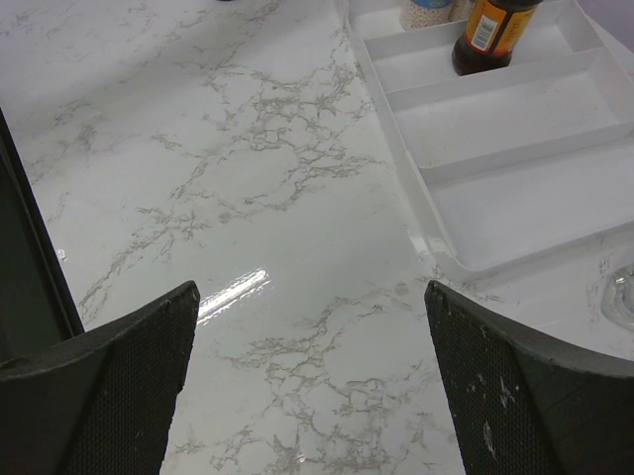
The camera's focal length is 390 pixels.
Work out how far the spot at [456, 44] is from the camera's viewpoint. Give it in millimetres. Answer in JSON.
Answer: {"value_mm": 451}
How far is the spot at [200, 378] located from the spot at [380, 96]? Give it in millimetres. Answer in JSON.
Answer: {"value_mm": 340}
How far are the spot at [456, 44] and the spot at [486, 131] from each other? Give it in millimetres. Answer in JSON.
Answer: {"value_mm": 113}
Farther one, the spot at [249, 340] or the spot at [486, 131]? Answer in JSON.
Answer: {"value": "spot at [486, 131]"}
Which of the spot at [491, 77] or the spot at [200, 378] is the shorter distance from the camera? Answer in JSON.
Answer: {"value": "spot at [200, 378]"}
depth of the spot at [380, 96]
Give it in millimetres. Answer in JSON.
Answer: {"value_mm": 421}
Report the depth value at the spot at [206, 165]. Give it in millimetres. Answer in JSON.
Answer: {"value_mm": 429}
